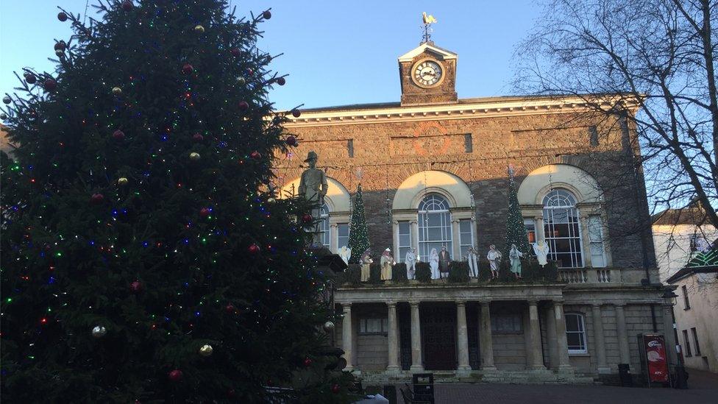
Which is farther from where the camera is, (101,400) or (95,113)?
(95,113)

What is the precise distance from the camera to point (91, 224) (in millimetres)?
5840

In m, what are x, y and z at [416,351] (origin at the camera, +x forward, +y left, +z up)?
(22.98, -2.27, -5.95)

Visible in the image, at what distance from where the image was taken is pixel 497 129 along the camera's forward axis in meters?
27.7

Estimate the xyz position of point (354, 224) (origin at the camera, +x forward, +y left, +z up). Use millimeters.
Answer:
(26031, 216, -1029)

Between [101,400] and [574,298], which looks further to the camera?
[574,298]

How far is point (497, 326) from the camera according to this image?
2444 centimetres

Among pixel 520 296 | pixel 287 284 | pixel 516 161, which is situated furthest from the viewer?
pixel 516 161

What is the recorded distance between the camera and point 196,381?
548cm

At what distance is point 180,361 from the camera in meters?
5.29

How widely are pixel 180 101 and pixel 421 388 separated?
27.8 feet

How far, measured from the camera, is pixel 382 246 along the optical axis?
26.7m

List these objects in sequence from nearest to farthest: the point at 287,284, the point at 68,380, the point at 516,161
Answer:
the point at 68,380 → the point at 287,284 → the point at 516,161

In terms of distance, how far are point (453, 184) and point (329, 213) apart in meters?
6.07

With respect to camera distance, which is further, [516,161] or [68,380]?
[516,161]

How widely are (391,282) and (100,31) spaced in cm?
1782

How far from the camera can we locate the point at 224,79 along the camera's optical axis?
288 inches

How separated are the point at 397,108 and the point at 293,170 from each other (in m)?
5.85

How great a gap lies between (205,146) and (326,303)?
239 centimetres

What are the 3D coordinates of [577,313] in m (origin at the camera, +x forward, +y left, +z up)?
(24.83, -9.39, -4.78)

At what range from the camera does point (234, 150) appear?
698cm

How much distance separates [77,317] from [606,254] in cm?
2464

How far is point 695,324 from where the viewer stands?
35156 millimetres
